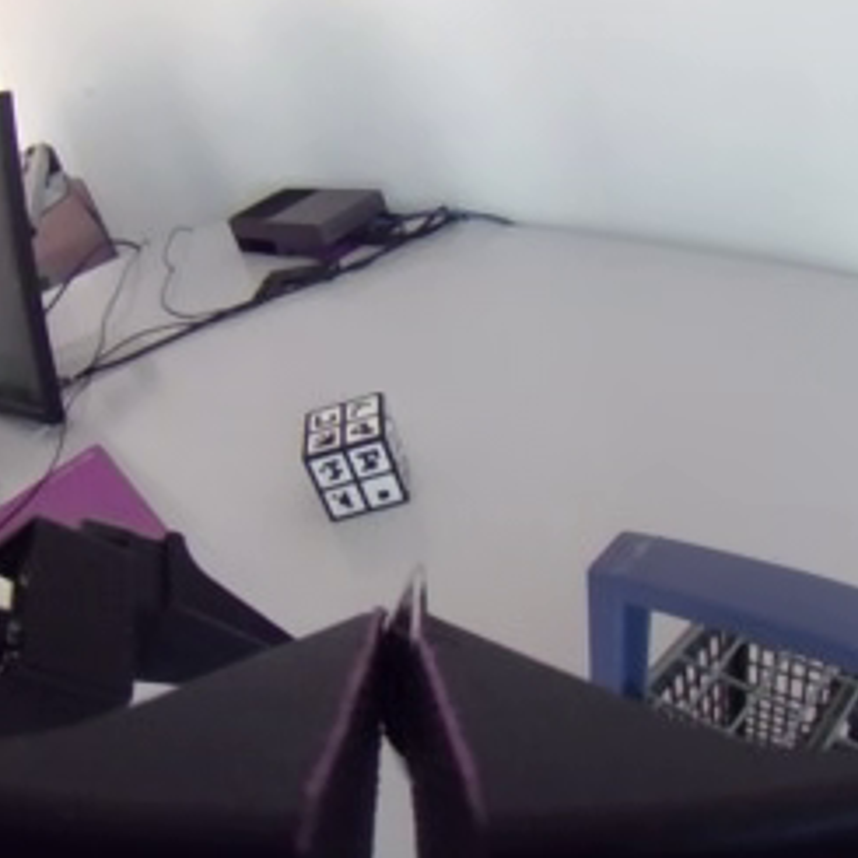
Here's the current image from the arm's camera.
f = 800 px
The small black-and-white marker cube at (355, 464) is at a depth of 55 cm.
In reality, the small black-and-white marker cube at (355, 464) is 6 cm wide.
